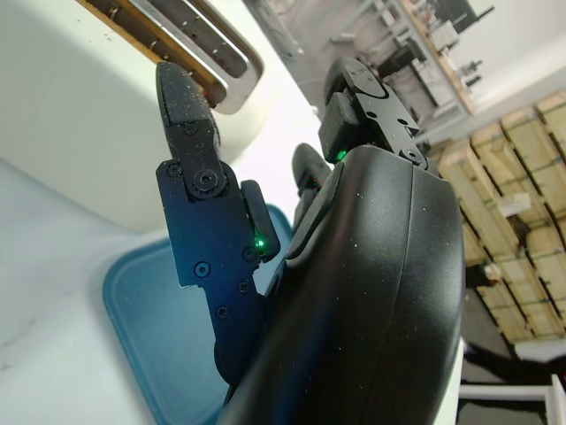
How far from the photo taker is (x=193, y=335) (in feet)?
0.725

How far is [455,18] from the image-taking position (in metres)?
2.072

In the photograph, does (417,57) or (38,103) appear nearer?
(38,103)

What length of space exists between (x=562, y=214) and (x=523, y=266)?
1.758 feet

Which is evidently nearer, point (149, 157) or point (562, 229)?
point (149, 157)

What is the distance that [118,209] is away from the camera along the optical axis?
0.198m

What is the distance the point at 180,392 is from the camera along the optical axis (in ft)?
0.658

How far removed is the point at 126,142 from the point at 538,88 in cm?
312.5

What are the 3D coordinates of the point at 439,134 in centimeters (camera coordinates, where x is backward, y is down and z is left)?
(-258.3, -71.9, -162.6)

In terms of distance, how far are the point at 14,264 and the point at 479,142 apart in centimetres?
298.9

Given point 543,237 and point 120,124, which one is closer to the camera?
point 120,124

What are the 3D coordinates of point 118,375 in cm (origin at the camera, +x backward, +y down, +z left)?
(-18.3, 11.7, 10.8)

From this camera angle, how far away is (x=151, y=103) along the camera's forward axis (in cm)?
12.4

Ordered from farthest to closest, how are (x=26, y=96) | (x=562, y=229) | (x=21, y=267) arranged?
1. (x=562, y=229)
2. (x=21, y=267)
3. (x=26, y=96)

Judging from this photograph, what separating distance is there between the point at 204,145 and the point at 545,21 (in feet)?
11.489

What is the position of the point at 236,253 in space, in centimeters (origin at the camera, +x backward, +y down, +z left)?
(-7.1, 1.2, 1.0)

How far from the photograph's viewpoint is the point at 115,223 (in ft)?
0.716

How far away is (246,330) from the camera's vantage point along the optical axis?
2.68 inches

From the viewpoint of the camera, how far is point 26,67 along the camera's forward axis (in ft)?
0.398

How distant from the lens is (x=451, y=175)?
2.276 metres

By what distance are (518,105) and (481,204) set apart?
3.010 ft

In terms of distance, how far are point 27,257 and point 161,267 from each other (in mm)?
88

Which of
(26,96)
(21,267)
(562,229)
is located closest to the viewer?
(26,96)
